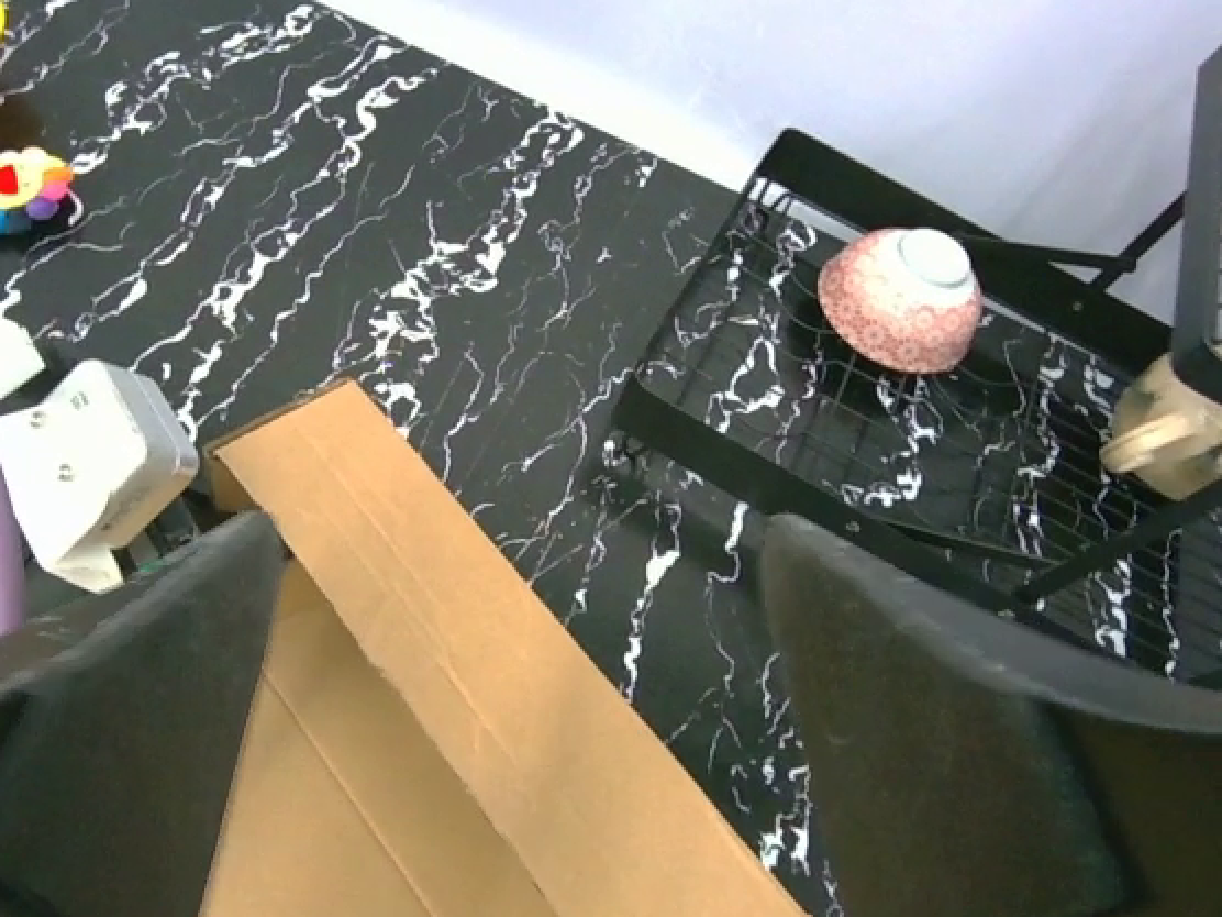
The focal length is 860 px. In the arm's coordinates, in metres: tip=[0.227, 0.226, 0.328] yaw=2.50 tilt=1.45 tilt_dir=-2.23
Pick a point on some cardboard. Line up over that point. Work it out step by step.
Cardboard: at (418, 698)
Going straight down, the gripper lands at: (456, 726)
Gap right in the picture ≈ -0.012 m
Gap up in the picture ≈ 0.007 m
Picture right, in the arm's axes = (cos(yaw), sin(yaw)) = (cos(2.50), sin(2.50)) = (-0.801, 0.598)
Picture up, in the arm's axes = (-sin(yaw), cos(yaw)) = (-0.598, -0.801)
Move = gap right × picture right + gap up × picture up = -0.012 × (-0.801, 0.598) + 0.007 × (-0.598, -0.801) = (0.005, -0.013) m
Goal = tip + move = (0.227, 0.226) + (0.005, -0.013) = (0.232, 0.213) m
Length of the move = √(0.005² + (-0.013)²) = 0.014 m
Lined up to begin with (within 0.02 m)? 0.014 < 0.02, so yes
